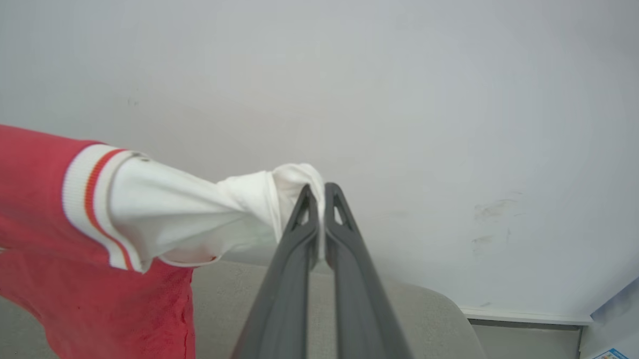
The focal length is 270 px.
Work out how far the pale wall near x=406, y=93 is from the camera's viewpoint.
about 44.3 cm

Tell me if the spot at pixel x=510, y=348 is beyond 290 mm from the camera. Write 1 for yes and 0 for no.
1

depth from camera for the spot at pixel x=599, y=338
about 66.7 cm

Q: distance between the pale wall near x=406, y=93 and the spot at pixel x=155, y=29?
about 41.5 cm

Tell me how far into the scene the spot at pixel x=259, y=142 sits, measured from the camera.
about 49.3 cm

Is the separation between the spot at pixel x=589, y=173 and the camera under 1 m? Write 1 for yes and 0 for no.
1

